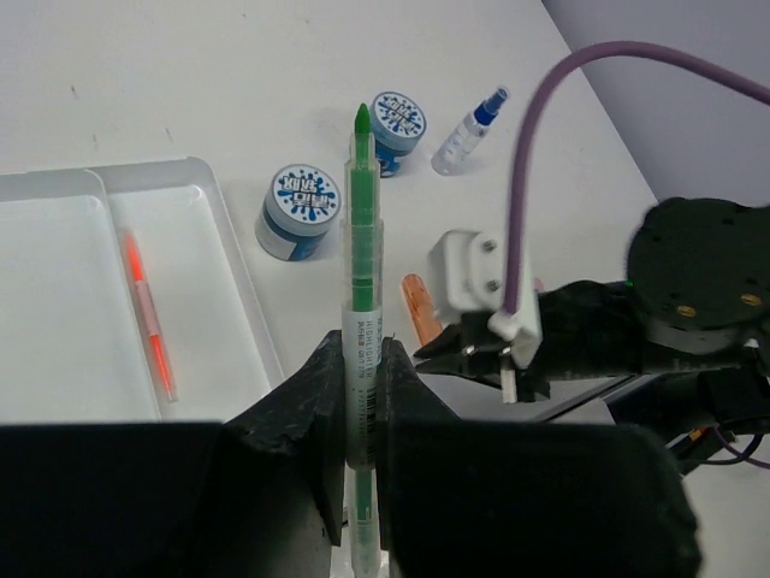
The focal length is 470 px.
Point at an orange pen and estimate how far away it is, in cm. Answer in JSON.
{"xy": [135, 261], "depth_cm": 38.8}
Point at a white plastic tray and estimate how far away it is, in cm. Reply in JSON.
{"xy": [223, 358], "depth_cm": 39.3}
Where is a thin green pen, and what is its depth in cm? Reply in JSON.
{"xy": [362, 223], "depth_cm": 10.2}
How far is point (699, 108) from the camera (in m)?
0.74
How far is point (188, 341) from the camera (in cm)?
38.6
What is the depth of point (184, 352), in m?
0.38
